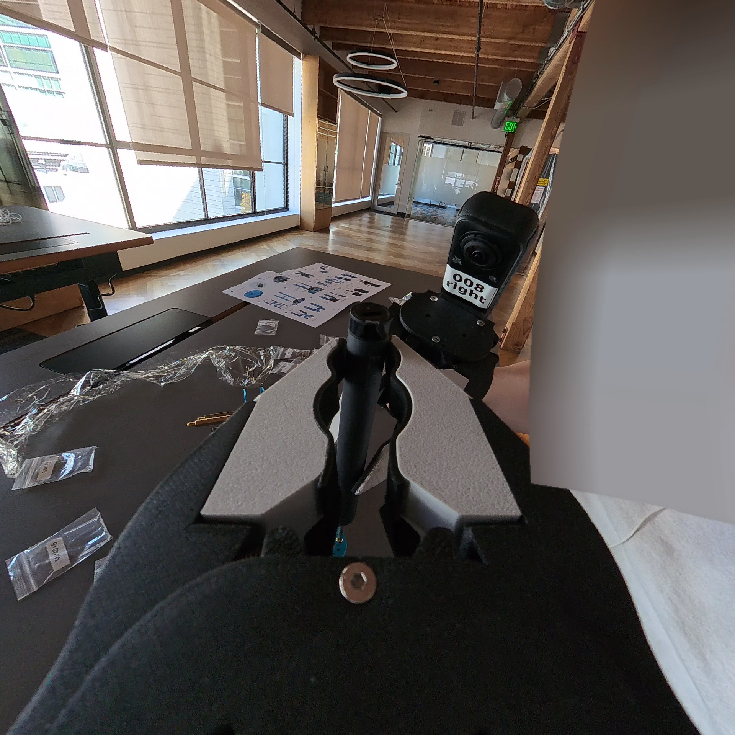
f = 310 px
1. depth of the dark screwdriver at 356,402
5.3 inches
2. depth of the spot at 1,428
13.8 inches
3. depth of the spot at 183,215
163.7 inches
4. depth of the dark table at 119,429
14.8 inches
